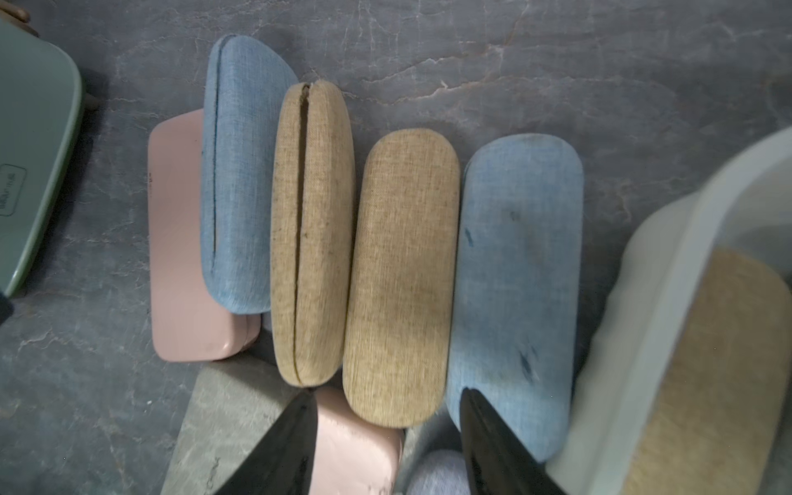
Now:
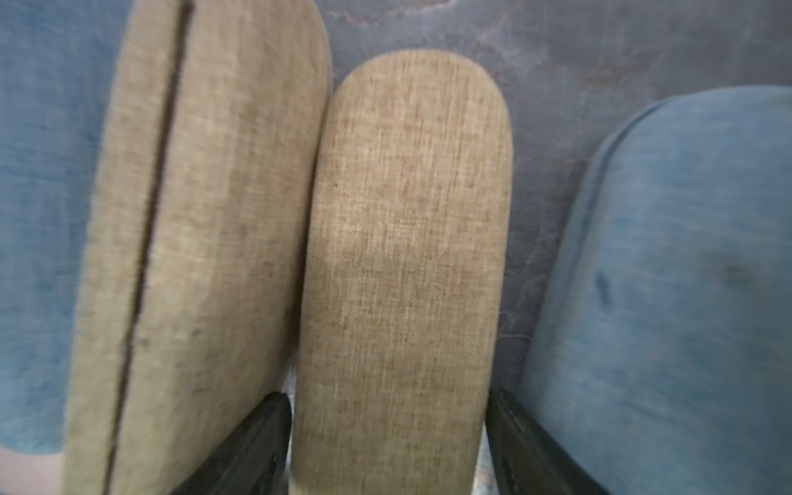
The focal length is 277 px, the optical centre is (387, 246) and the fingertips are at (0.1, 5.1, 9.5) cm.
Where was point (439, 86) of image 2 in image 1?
[420, 144]
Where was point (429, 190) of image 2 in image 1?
[416, 191]
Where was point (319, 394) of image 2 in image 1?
[362, 294]
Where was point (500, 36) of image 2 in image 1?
[458, 112]
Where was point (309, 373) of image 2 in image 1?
[358, 284]
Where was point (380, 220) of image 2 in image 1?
[393, 206]
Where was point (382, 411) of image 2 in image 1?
[395, 303]
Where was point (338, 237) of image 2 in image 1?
[372, 215]
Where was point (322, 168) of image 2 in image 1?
[365, 183]
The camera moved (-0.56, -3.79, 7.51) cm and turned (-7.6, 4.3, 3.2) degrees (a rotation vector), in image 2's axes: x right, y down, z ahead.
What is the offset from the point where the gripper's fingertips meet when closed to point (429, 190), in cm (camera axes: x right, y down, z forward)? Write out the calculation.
In image 1: (416, 191)
Lens distortion: small, but non-square pixels can throw off triangulation
Depth ~ 7.5 cm
Right of the camera = (x - centre x) * depth / focal length = (429 - 387) * 7.5 / 277 = 1.1 cm
Down from the camera = (y - centre y) * depth / focal length = (190 - 246) * 7.5 / 277 = -1.5 cm
Offset = (right, down, depth) - fingertips = (1.1, -1.5, 7.5) - (0.1, 5.1, 9.5) = (1.0, -6.6, -2.0) cm
Between the fingers? no
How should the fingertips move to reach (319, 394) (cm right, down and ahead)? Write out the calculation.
In image 1: (362, 294)
Lens distortion: small
Without the rotation = (362, 294) rotated by (7.6, -4.3, -3.2) degrees = (343, 259)
Parallax in y = 259 - 394 = -135 px
Pixels from centre = 259 - 246 = 13 px
Depth = (focal length * move down - pixels from centre * move ahead) / parallax = (277 * (-3.79) - 13 * 7.51) / (-135) = (-1049.83 - 97.63) / (-135) = -1147.46 / (-135) = 8.5 cm
Right of the camera ~ -2.1 cm
Down from the camera ~ 4.2 cm
Offset = (right, down, depth) - fingertips = (-2.1, 4.2, 8.5) - (0.1, 5.1, 9.5) = (-2.2, -0.9, -1.0) cm
Between the fingers? maybe
